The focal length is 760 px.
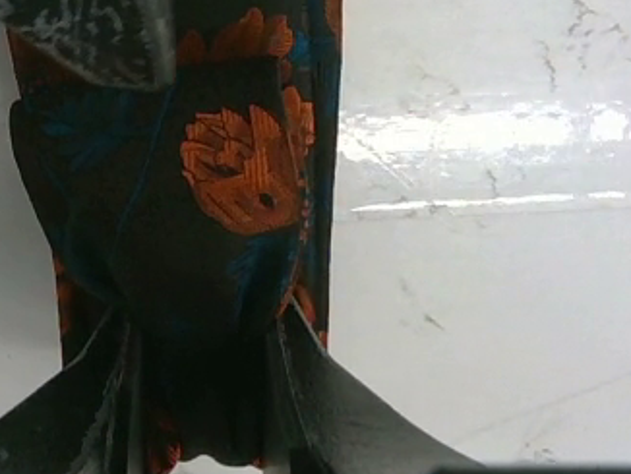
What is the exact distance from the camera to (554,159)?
0.551ft

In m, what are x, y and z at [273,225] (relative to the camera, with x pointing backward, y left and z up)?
(-0.118, 0.007, 0.002)

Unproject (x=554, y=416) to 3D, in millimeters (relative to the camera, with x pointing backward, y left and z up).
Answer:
(-196, -58, -44)

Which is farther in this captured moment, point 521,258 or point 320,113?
point 521,258

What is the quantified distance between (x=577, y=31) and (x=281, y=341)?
0.297 feet

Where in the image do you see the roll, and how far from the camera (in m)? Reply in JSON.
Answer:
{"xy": [237, 161], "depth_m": 0.119}

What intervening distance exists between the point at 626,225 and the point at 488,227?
0.099 feet

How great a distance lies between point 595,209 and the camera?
17.4 cm

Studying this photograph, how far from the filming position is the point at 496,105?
162 mm

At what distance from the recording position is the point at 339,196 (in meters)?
0.166

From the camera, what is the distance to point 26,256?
16.4 centimetres

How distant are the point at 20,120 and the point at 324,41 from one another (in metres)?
0.059

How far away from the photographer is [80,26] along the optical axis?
0.095 m

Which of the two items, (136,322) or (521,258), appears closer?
(136,322)

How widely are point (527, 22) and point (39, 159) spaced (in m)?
0.098

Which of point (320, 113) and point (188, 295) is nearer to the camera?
point (188, 295)

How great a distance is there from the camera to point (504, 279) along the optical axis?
179mm

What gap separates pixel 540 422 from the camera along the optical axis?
0.197 metres
